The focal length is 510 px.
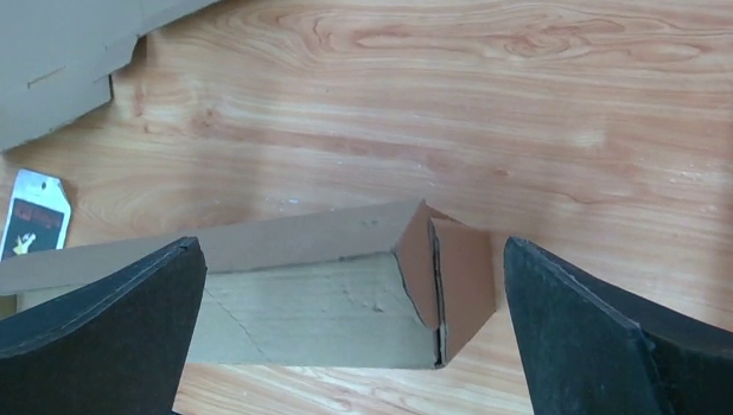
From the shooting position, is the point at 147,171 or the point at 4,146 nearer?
the point at 147,171

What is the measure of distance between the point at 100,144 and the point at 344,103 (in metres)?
0.279

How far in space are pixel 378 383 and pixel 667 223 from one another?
240 millimetres

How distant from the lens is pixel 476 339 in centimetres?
38.5

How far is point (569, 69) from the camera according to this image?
0.375 m

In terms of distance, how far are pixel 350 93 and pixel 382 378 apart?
236 mm

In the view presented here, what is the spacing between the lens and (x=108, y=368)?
0.093 m

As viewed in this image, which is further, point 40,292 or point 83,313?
point 40,292

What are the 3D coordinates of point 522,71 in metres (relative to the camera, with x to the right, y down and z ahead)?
(0.119, -0.104, 0.387)

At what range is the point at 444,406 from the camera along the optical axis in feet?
1.278

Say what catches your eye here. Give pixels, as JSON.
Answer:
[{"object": "box", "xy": [330, 286]}]

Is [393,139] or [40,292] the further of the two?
[393,139]

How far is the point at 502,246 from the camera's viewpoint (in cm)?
38.3

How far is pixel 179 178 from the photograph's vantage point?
0.488 meters

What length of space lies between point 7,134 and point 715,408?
0.697m

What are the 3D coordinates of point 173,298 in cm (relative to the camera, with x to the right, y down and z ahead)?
(-4.7, 2.2, 12.4)

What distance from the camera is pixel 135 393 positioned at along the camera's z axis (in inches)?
4.10

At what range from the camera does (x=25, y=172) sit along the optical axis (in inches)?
21.90
